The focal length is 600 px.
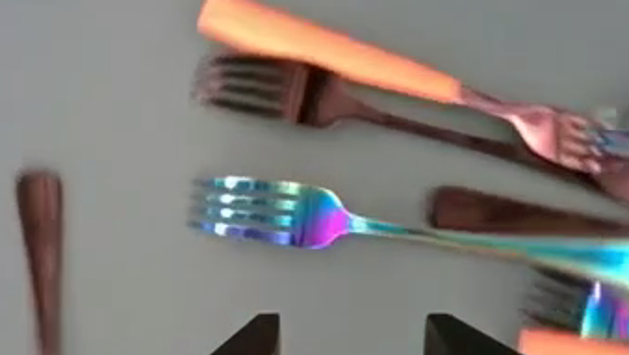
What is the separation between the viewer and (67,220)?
9.79 inches

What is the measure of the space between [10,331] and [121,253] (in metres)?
0.057

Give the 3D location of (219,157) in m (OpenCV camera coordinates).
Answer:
(-0.040, -0.008, 0.254)

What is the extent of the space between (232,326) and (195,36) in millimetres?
123

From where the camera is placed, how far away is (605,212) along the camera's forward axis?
253mm

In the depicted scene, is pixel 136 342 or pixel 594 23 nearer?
pixel 136 342

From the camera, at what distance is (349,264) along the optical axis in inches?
9.78

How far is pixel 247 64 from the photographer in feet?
0.828

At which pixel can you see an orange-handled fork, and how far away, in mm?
[334,51], 248 mm

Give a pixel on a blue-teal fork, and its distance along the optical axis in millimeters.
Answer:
[418, 235], 249 millimeters

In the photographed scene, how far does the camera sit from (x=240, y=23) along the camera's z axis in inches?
9.77

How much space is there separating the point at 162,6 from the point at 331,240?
124 millimetres

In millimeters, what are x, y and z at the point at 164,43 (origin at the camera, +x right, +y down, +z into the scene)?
(-64, -56, 260)

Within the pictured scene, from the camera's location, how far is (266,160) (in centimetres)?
25.4

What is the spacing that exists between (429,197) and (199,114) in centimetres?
10.3

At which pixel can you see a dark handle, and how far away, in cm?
(39, 294), 24.3 cm

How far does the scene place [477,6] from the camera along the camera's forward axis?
0.265 meters

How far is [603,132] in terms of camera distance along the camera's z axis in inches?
9.96
